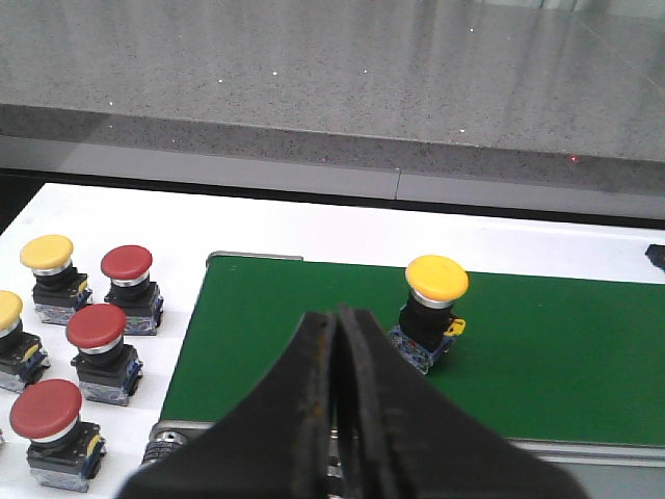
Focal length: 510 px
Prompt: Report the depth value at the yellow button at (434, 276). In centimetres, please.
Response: 31.1 centimeters.

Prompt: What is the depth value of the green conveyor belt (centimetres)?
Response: 36.3 centimeters.

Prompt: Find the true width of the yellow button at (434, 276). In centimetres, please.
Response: About 3.6 centimeters, judging by the image.

